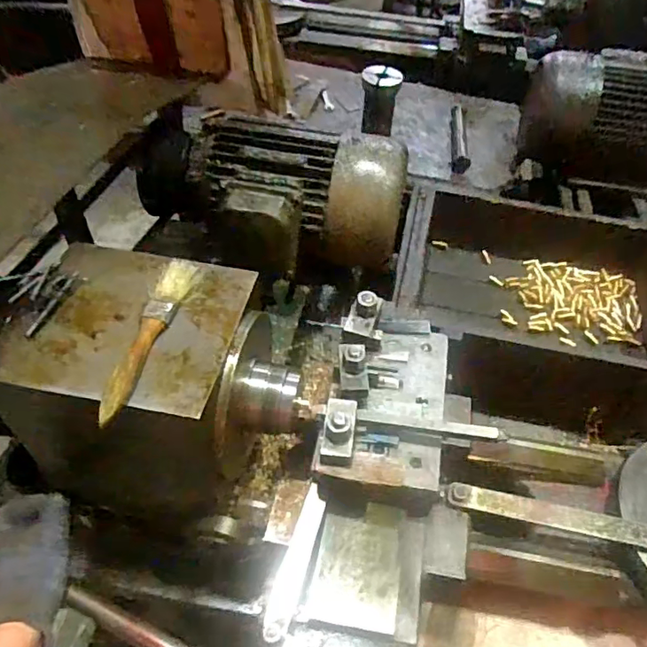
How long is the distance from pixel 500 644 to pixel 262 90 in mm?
760

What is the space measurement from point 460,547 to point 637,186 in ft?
2.353

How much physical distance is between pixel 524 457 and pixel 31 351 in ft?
1.545

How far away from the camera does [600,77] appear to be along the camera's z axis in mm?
828

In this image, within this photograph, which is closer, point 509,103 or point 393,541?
point 393,541

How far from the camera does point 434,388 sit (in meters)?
0.525

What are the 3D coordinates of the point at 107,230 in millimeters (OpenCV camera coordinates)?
(-788, -337, 2037)

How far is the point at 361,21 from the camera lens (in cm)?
125.2

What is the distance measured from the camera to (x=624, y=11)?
104.6 cm

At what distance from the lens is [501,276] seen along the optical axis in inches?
33.86

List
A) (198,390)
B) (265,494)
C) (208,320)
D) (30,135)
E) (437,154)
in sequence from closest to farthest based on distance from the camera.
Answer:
(198,390) → (208,320) → (265,494) → (30,135) → (437,154)

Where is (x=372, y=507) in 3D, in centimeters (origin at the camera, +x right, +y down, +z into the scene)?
(4.5, 16.6, 48.3)

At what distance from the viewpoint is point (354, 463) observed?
44.0 centimetres

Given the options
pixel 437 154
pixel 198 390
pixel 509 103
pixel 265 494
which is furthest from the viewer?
pixel 509 103

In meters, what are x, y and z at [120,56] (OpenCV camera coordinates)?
(-0.303, -0.399, 0.841)

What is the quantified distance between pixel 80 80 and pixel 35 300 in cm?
36.1

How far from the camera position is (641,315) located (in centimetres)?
81.4

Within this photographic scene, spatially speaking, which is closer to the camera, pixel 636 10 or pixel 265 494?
pixel 265 494

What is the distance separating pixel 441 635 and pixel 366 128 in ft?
2.538

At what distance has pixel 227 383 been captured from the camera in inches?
16.31

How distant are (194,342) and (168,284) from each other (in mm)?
62

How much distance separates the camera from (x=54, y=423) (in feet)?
1.537

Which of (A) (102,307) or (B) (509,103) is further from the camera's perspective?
(B) (509,103)
